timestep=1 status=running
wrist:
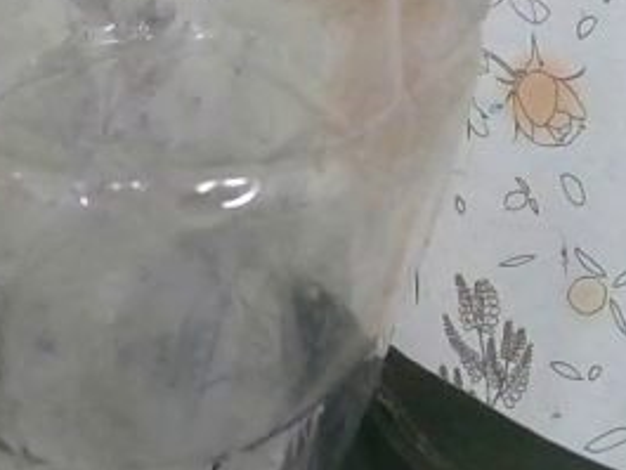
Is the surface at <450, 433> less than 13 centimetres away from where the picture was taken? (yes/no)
yes
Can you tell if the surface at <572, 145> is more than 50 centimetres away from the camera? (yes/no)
no
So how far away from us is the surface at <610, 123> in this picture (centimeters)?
approx. 23.7 centimetres
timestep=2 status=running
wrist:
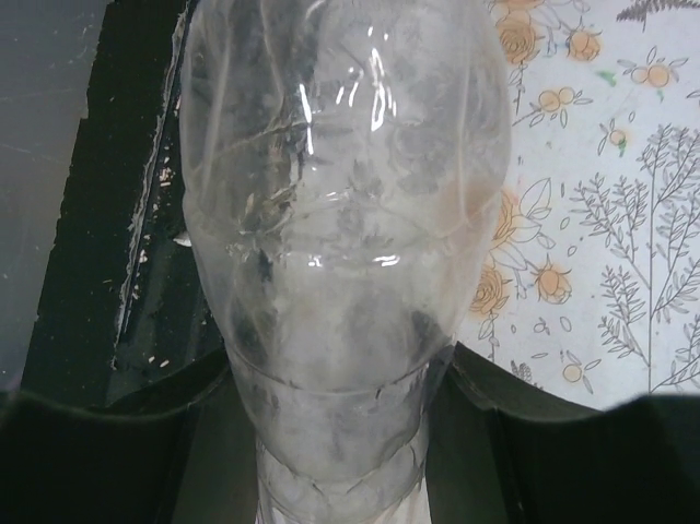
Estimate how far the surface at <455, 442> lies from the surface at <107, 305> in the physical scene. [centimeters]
approx. 23.6 centimetres
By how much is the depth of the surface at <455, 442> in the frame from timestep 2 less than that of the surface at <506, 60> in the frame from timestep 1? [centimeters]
14.9 centimetres
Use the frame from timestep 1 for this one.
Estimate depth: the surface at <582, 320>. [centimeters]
approx. 23.7 centimetres
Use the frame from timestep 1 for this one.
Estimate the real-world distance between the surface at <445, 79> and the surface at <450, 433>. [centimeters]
approx. 15.3 centimetres
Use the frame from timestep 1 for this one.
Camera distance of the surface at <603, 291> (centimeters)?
approx. 23.7 centimetres
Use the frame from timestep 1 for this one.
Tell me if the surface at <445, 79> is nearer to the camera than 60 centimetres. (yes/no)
yes
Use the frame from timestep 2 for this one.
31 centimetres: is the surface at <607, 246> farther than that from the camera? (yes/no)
no
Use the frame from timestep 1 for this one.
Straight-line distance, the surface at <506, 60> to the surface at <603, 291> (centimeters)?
approx. 6.0 centimetres
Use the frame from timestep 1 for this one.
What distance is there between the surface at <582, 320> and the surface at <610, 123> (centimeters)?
approx. 4.8 centimetres
